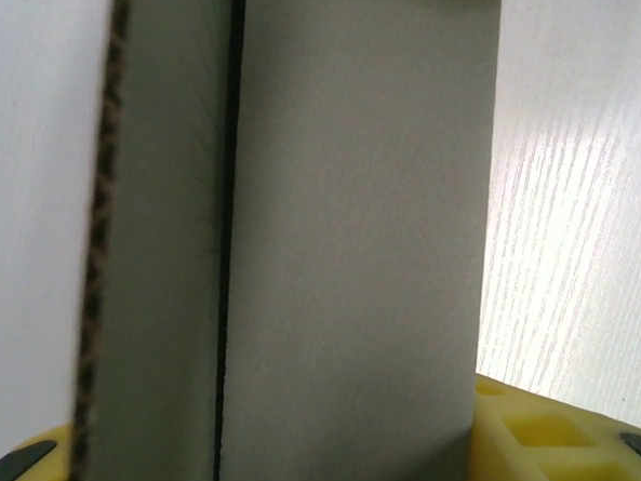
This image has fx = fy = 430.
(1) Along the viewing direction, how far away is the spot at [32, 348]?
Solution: roughly 17.1 centimeters
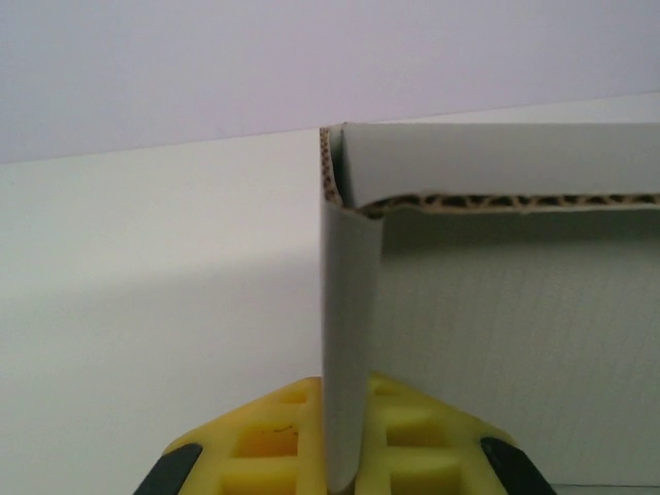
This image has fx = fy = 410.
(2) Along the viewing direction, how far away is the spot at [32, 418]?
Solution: roughly 24.9 centimeters
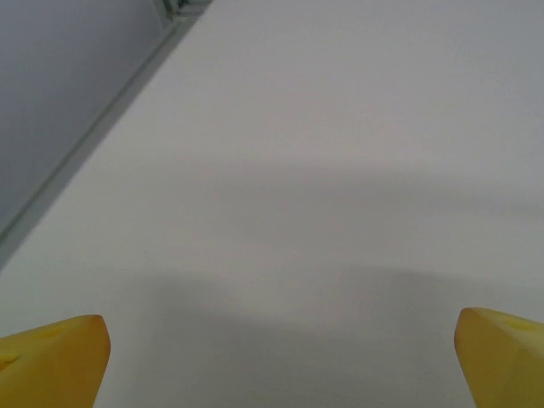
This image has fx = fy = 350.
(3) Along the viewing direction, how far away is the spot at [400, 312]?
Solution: roughly 14.3 centimeters
